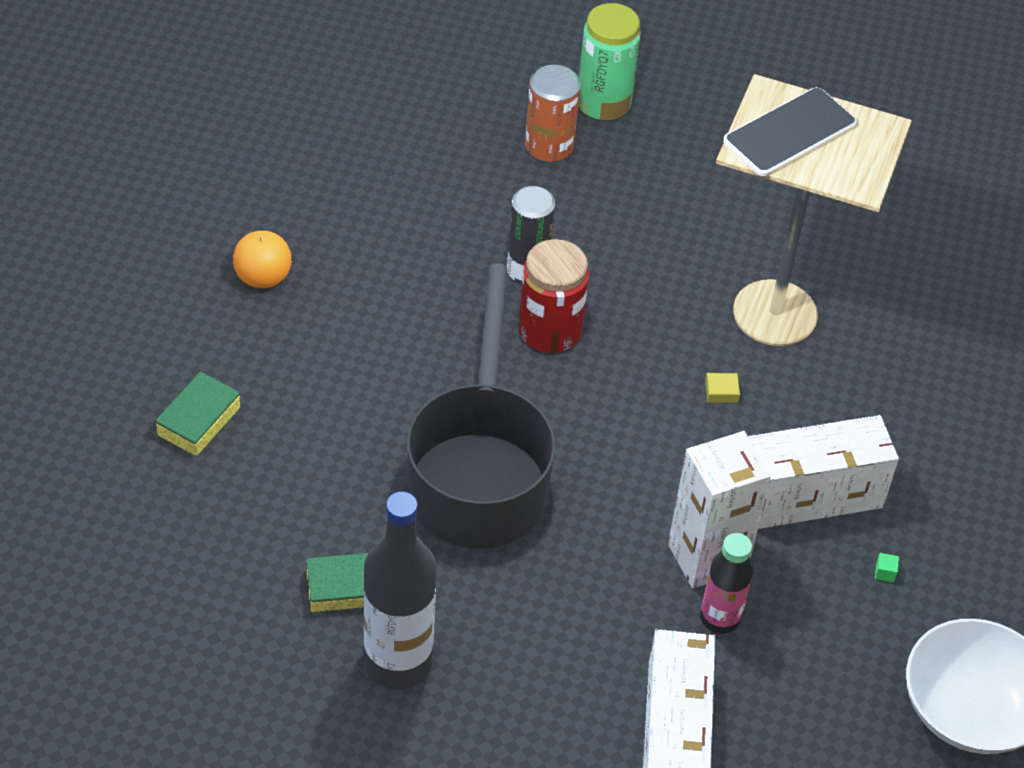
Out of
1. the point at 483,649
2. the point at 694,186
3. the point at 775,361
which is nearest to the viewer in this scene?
the point at 483,649

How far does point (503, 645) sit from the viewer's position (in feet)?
7.989

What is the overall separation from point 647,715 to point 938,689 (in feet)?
1.097

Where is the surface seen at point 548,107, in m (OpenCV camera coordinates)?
(0.047, -0.359, 2.820)

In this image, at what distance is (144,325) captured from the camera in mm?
2692

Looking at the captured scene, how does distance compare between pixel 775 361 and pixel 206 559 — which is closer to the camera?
pixel 206 559

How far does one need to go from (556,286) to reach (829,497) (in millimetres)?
408

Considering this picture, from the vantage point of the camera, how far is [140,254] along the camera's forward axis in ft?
9.068

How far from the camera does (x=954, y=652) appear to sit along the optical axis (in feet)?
8.009

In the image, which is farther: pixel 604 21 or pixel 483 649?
pixel 604 21

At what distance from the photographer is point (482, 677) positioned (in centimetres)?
240.8

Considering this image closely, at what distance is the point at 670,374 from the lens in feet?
8.822

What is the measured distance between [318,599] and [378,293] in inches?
18.81

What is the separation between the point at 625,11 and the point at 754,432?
2.012ft

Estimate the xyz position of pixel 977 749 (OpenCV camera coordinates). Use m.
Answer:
(0.499, 0.392, 2.330)

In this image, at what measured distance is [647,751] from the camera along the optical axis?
7.563 feet

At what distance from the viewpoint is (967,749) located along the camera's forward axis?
233.8cm
